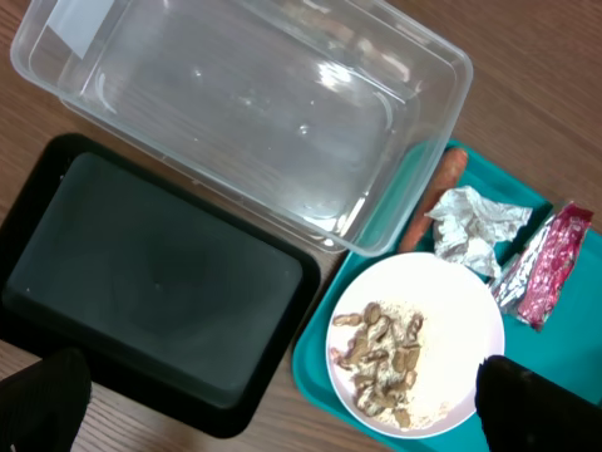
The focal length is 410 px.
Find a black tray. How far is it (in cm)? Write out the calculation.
Location: (128, 275)
Edges: (5, 219), (279, 362)
Size in the image = sqrt((279 - 5)^2 + (362 - 219)^2) = 309 px
True size: about 28.7 cm
Distance = focal length * true size / size in the image = 410 * 28.7 / 309 = 38.1 cm
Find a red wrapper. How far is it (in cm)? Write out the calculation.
Location: (527, 288)
Edges: (512, 313), (577, 206)
Size in the image = sqrt((577 - 512)^2 + (313 - 206)^2) = 125 px
True size: about 12.3 cm
Distance = focal length * true size / size in the image = 410 * 12.3 / 125 = 40.3 cm
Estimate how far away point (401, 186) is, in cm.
39.1
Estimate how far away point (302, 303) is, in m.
0.404
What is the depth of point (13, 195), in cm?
37.7
